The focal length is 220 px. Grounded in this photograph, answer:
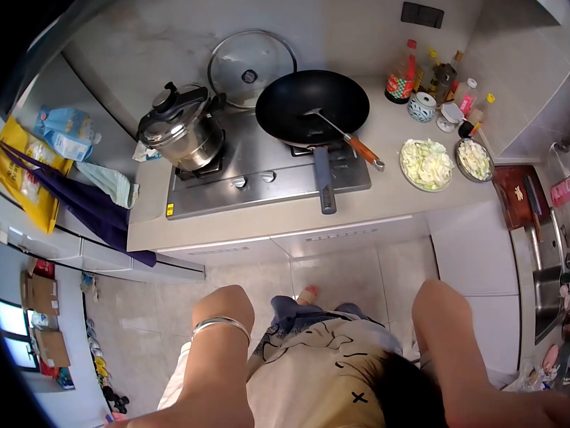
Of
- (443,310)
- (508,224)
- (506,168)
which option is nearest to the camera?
(443,310)

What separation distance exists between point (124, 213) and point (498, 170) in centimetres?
159.5

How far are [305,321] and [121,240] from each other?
77.6 cm

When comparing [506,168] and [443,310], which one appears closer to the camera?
[443,310]

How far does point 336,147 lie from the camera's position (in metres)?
0.674

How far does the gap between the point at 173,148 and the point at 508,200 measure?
1.200 meters

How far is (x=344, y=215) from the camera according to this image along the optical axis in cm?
64.3

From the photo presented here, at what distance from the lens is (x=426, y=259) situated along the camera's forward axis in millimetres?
1329

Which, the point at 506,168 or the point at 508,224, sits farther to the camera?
the point at 506,168

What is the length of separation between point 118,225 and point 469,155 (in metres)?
1.355

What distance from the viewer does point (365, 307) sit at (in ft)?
4.522

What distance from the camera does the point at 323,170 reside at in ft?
1.550

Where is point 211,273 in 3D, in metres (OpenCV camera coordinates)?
(-0.557, 0.436, 1.537)

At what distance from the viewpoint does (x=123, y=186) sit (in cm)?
74.1

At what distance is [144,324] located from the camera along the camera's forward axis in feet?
5.062

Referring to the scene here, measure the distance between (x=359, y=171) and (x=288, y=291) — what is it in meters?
1.035

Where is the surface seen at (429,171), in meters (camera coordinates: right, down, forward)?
(0.434, -0.131, 0.549)

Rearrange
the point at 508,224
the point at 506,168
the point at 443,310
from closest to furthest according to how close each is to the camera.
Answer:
the point at 443,310
the point at 508,224
the point at 506,168

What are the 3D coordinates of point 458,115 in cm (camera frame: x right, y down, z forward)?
(62.9, -37.8, 56.1)

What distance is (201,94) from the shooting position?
1.680 ft

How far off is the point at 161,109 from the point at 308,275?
130.6cm

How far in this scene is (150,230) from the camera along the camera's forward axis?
733 millimetres

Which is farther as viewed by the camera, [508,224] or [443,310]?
[508,224]
